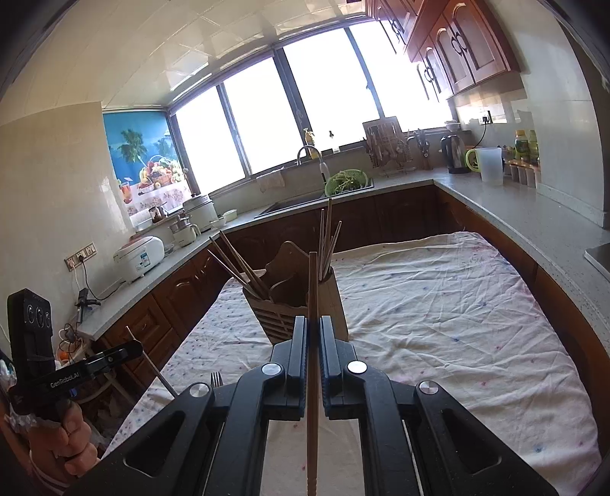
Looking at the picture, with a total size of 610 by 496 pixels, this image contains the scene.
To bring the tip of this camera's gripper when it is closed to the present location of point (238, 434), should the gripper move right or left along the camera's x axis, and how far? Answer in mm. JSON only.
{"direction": "left", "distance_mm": 21}

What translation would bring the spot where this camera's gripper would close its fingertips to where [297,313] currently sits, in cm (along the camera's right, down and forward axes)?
(-1.9, 3.9, 20.5)

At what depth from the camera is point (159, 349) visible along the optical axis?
0.975 m

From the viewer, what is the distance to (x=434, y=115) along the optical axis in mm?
1496

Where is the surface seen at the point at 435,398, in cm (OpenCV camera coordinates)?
(4.1, 4.5, 5.9)

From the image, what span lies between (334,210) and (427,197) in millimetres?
555

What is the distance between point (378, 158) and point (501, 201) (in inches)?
42.19

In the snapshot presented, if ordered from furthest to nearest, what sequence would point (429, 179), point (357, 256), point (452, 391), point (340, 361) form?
1. point (429, 179)
2. point (357, 256)
3. point (452, 391)
4. point (340, 361)

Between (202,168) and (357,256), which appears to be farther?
(202,168)

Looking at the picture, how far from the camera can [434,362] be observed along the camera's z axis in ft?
0.945

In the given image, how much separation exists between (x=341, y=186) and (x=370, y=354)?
1.367m

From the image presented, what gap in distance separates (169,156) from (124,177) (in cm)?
65.6

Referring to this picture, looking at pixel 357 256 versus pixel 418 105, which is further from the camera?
pixel 418 105

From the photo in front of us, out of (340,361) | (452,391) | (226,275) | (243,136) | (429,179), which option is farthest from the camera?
(243,136)

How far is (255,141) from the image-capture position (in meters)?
2.007

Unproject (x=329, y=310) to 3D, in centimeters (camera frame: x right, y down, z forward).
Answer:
(3.0, 7.3, 34.7)

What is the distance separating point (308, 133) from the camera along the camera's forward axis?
1.690m

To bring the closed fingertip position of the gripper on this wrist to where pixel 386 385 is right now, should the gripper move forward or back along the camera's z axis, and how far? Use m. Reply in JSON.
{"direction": "back", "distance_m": 0.060}

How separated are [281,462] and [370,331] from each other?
266mm

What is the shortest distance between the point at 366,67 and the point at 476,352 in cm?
216.1

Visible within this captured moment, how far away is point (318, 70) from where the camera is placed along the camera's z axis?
5.140 ft

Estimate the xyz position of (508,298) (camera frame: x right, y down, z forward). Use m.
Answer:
(0.363, 0.068, 0.311)

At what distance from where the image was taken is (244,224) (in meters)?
1.536

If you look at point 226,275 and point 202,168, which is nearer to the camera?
point 226,275

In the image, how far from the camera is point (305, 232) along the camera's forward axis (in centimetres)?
146.8

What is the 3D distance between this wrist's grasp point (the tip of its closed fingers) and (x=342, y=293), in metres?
0.413

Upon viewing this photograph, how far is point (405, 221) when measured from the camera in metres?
1.279
